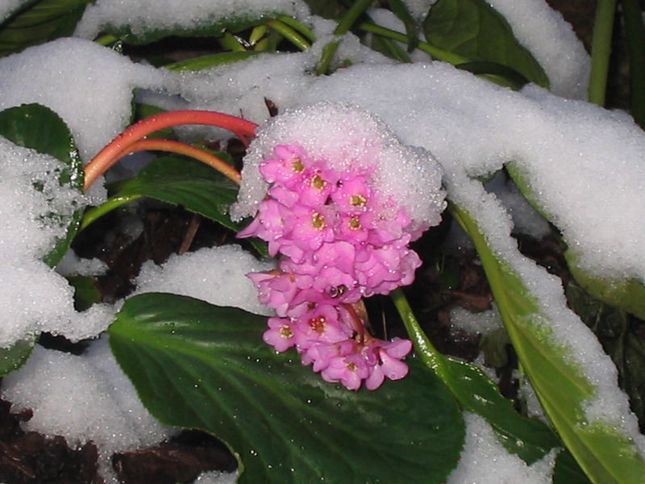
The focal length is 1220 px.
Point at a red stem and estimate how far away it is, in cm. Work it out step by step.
Location: (158, 125)
Endpoints: (85, 167), (255, 123)
Span in pixels = sqrt((255 - 85)^2 + (167 - 123)^2) = 176 px
True span ≈ 6.7 cm
Depth = focal length * true span / span in pixels = 1220 * 6.7 / 176 = 46.4 cm
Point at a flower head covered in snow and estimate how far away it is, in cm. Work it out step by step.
Location: (339, 239)
Endpoints: (334, 380), (342, 106)
Span in pixels = sqrt((342 - 334)^2 + (380 - 106)^2) = 274 px
True span ≈ 9.6 cm
Depth = focal length * true span / span in pixels = 1220 * 9.6 / 274 = 42.7 cm
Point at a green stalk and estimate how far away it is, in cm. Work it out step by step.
Location: (419, 46)
Endpoints: (359, 23), (469, 61)
Span in pixels = sqrt((469 - 359)^2 + (61 - 23)^2) = 116 px
True span ≈ 5.7 cm
Depth = focal length * true span / span in pixels = 1220 * 5.7 / 116 = 59.9 cm
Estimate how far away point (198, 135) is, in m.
0.615
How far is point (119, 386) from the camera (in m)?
0.530
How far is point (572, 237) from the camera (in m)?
0.499
